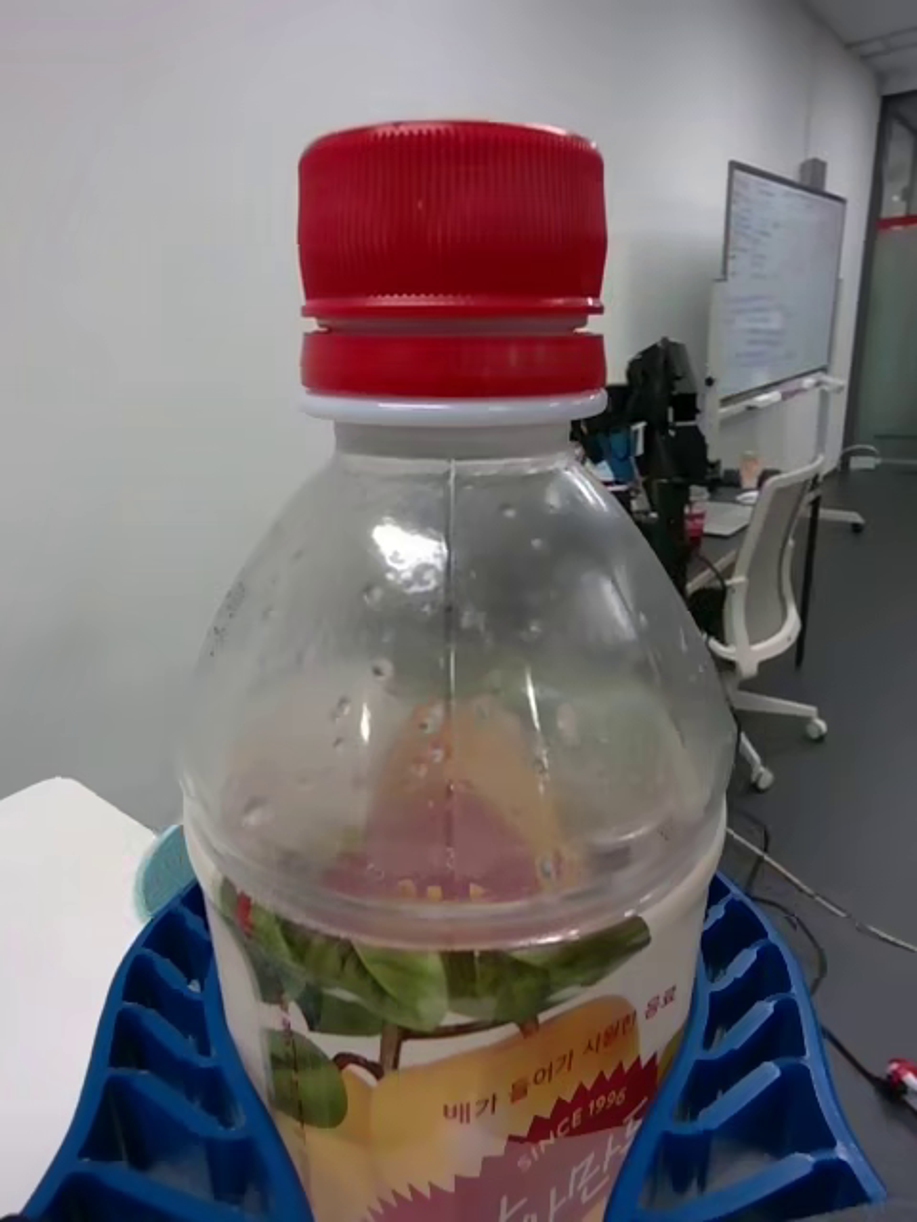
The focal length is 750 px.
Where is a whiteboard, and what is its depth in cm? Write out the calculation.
Position in the image: (782, 287)
Edges: (764, 391), (790, 181)
Apparent span = √((790 - 764)² + (391 - 181)²) = 212 px
Actual span ≈ 90.5 cm
Depth = focal length × actual span / apparent span = 750 × 90.5 / 212 = 320.2 cm
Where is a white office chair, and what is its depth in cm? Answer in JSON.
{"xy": [767, 573], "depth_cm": 220.5}
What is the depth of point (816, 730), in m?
2.420
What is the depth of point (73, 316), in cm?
136.6
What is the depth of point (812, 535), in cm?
281.9
